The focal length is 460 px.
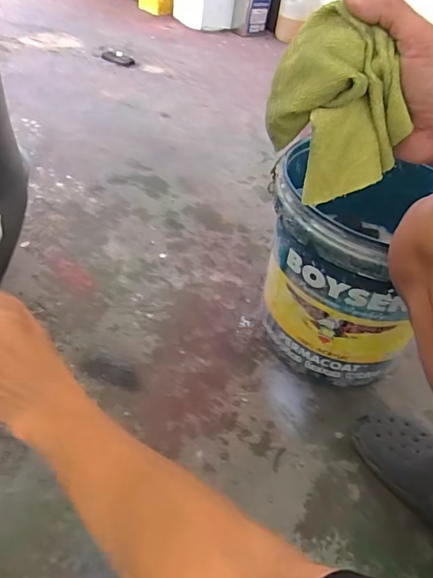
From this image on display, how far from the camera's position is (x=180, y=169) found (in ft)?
4.117

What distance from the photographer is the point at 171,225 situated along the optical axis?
3.548 ft

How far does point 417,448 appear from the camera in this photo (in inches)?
25.92

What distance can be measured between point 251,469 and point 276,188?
1.323 ft

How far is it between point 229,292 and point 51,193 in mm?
508

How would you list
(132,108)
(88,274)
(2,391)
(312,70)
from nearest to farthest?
(312,70)
(2,391)
(88,274)
(132,108)

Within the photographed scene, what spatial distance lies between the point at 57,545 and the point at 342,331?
450 mm

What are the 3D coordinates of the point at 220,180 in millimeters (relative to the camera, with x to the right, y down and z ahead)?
(10, -301, 1248)

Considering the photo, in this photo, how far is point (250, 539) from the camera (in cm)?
29.4

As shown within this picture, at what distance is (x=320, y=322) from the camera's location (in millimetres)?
675

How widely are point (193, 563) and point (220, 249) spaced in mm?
781

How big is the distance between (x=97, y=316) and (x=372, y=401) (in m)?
0.497

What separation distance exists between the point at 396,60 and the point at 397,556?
59.8cm

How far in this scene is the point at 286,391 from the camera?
76.3 centimetres

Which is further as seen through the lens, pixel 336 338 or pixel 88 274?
pixel 88 274

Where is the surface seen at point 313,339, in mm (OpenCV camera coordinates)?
(149, 76, 703)

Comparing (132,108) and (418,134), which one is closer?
(418,134)

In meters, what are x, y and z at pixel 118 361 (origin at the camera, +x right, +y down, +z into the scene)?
(-0.159, 0.116, 0.764)

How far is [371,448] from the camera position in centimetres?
67.7

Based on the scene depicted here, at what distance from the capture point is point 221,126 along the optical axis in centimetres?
152.6

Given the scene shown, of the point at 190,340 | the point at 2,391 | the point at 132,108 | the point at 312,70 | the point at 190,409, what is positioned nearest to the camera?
the point at 312,70

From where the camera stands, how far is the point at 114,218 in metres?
1.069

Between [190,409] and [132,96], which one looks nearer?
[190,409]
